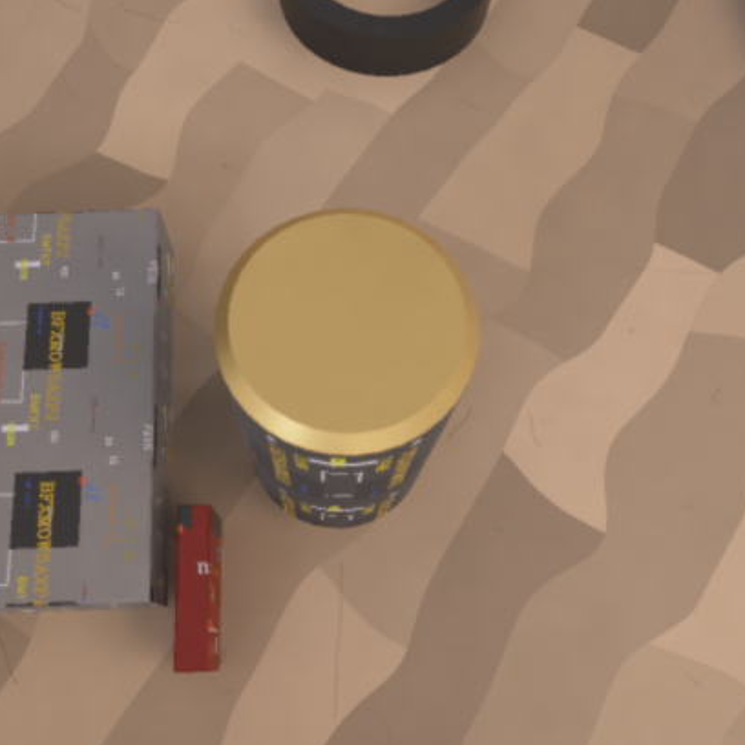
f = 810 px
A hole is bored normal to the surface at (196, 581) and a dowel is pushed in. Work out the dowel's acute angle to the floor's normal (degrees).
1 degree
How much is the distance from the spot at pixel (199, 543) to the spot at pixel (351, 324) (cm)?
10.8 centimetres
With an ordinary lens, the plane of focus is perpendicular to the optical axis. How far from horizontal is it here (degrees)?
20 degrees
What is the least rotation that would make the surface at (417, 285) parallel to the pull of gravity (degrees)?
90 degrees
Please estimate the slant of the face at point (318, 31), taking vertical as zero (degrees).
0 degrees
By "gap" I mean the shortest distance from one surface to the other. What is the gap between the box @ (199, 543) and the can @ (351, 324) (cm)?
1.9 centimetres
